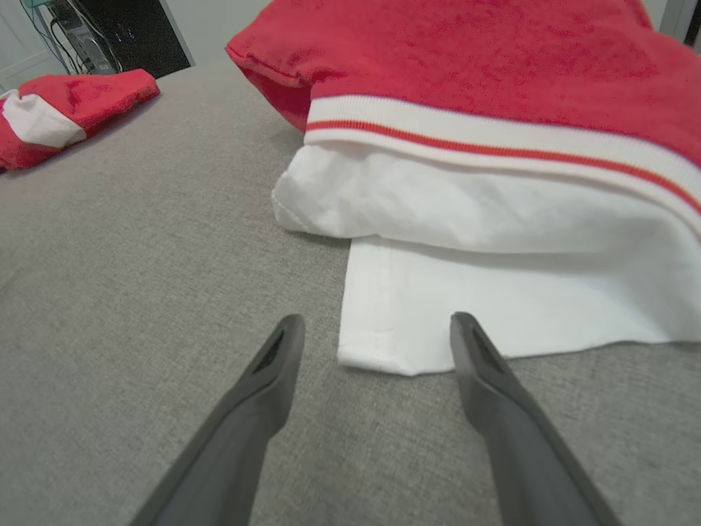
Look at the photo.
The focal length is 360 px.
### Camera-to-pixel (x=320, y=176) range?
Around 0.139 m.

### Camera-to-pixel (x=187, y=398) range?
Around 0.119 m.

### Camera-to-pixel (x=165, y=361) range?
Around 0.133 m.

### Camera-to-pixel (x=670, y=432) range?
Around 0.075 m.

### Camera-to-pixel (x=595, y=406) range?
Around 0.083 m.

